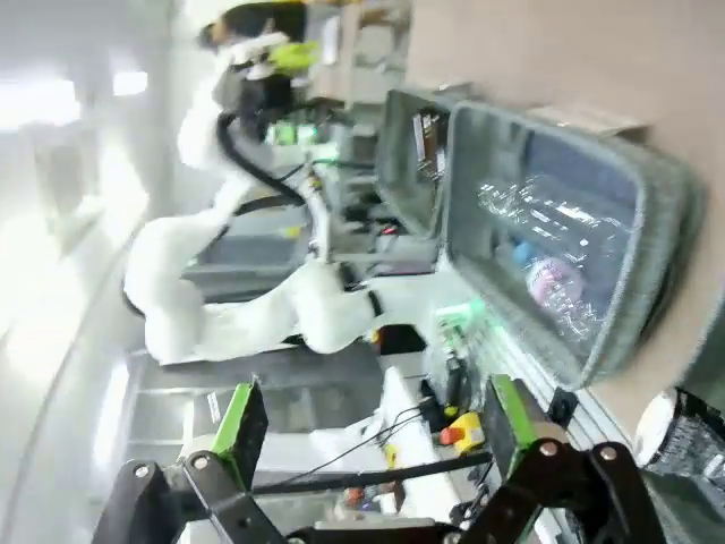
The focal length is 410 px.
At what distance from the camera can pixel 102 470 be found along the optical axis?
2.484 metres

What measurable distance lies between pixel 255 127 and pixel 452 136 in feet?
0.922

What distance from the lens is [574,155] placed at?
1.310 ft

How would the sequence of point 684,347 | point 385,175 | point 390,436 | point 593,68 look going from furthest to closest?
point 390,436 > point 385,175 > point 593,68 > point 684,347

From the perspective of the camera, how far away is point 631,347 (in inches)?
12.06

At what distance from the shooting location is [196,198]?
4917 mm

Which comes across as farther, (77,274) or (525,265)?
(77,274)

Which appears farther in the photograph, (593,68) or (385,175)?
(385,175)

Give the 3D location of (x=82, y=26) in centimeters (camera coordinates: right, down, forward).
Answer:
(-245.0, -220.4, 247.6)

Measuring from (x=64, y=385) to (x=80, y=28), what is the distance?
294.1cm

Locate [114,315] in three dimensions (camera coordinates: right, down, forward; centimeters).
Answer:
(-221.5, 32.2, 320.2)

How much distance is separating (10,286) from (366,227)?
7.815 ft

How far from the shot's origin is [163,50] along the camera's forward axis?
4315 millimetres

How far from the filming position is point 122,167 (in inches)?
138.71

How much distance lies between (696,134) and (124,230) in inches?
165.55

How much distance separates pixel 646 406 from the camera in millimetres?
317

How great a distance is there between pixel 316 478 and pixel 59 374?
2.661 meters

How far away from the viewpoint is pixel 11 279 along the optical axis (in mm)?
1868

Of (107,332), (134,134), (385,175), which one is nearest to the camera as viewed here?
(385,175)

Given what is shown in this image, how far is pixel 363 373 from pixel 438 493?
3712 millimetres

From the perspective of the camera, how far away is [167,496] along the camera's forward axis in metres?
0.086

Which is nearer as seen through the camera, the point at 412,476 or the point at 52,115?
the point at 412,476

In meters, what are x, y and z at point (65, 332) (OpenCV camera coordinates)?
(-2.161, 0.385, 2.415)
